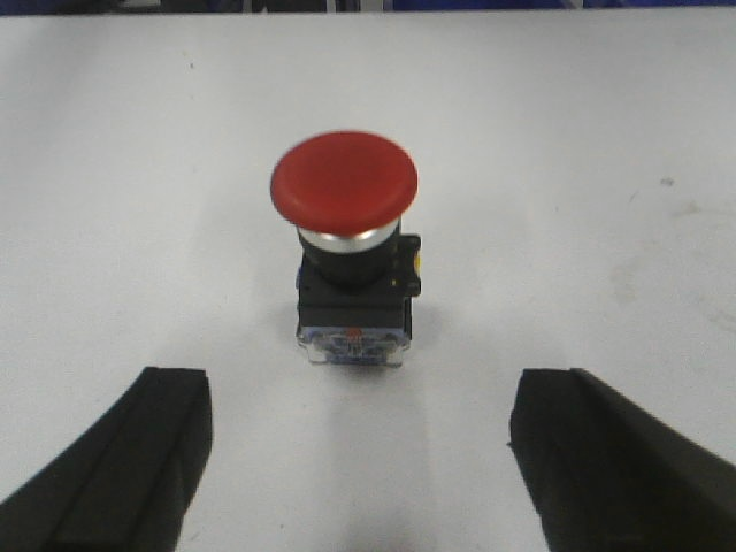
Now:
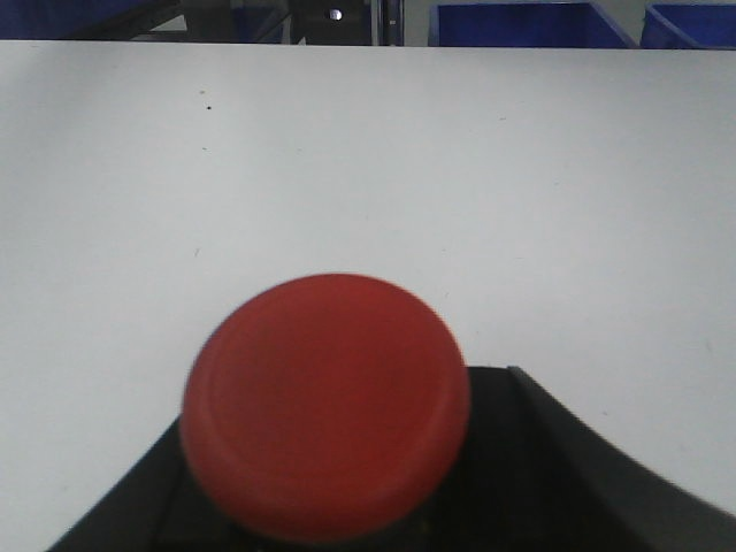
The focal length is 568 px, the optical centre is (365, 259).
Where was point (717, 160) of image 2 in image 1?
[584, 89]
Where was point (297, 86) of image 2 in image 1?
[263, 48]
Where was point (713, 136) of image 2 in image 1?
[585, 72]
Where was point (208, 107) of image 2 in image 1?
[191, 66]
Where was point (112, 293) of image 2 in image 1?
[135, 201]
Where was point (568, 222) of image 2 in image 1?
[471, 137]
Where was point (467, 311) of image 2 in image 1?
hidden
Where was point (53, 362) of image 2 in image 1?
[99, 246]
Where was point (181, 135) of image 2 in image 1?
[172, 88]
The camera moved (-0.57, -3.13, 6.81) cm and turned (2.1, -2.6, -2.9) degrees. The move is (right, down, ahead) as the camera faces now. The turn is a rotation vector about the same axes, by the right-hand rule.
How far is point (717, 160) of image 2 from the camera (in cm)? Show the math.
Match in image 1: (584, 89)
Lens distortion: small
Corrected for the turn = (584, 89) rotated by (-2.1, 2.6, 2.9) degrees = (620, 120)
Parallax in x = 620 - 717 = -97 px
Pixels from centre = 620 - 365 = 255 px
Depth = (focal length * move right - pixels from centre * move ahead) / parallax = (568 * (-0.57) - 255 * 6.81) / (-97) = (-323.76 - 1736.55) / (-97) = -2060.31 / (-97) = 21.2 cm
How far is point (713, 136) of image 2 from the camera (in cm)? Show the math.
Match in image 1: (585, 72)
Lens distortion: small
Corrected for the turn = (585, 72) rotated by (-2.1, 2.6, 2.9) degrees = (621, 104)
Parallax in x = 621 - 713 = -92 px
Pixels from centre = 621 - 365 = 256 px
Depth = (focal length * move right - pixels from centre * move ahead) / parallax = (568 * (-0.57) - 256 * 6.81) / (-92) = (-323.76 - 1743.36) / (-92) = -2067.12 / (-92) = 22.5 cm
